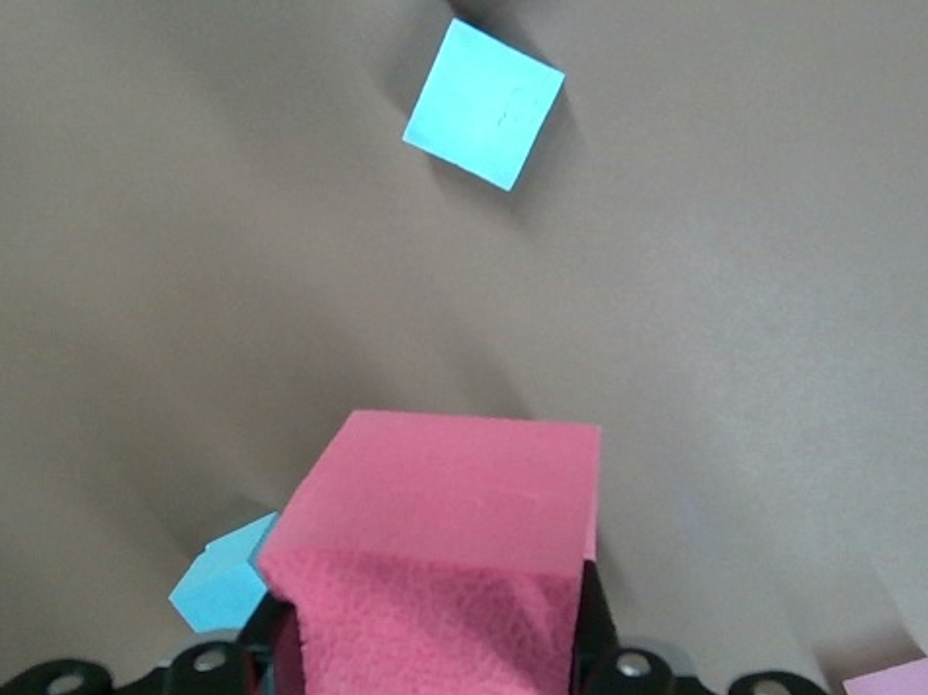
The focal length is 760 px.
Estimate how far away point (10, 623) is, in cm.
54.8
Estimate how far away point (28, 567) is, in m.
0.532
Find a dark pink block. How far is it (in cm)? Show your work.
Pixel: (428, 547)
Opposite edges: (289, 601), (574, 617)
Apparent size = √((574 - 289)² + (617 - 601)²) = 285 px
Physical size ≈ 5.1 cm
Distance = focal length · physical size / apparent size = 760 · 5.1 / 285 = 13.6 cm
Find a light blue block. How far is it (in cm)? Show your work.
Pixel: (485, 102)
Opposite edges: (454, 163), (510, 47)
Apparent size = √((510 - 454)² + (163 - 47)²) = 129 px
Physical size ≈ 6.0 cm
Distance = focal length · physical size / apparent size = 760 · 6.0 / 129 = 35.3 cm
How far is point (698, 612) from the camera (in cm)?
51.0
